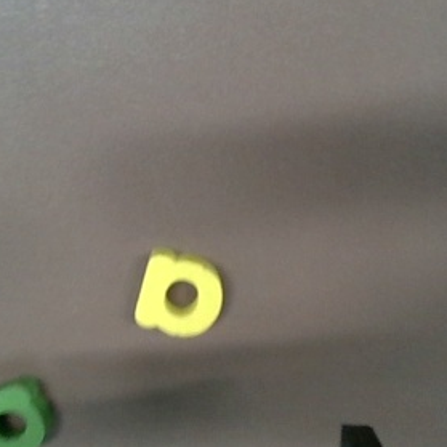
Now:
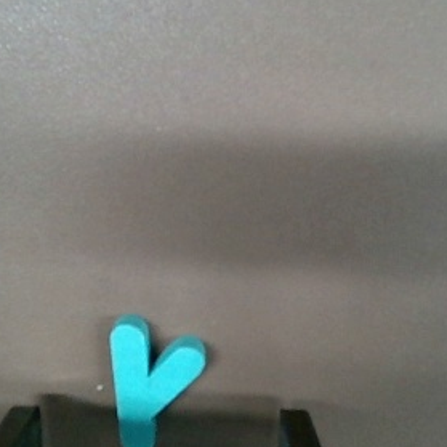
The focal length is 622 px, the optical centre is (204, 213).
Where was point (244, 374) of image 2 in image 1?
out of view
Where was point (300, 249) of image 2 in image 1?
out of view
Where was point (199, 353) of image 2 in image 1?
out of view
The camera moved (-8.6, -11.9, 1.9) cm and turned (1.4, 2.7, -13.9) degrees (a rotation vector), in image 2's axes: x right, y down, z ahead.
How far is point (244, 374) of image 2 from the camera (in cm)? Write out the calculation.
Same point in image 1: out of view, so can't triangulate
Estimated depth ≈ 15.7 cm
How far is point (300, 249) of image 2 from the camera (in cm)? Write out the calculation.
Same point in image 1: out of view, so can't triangulate
Estimated depth ≈ 15.0 cm
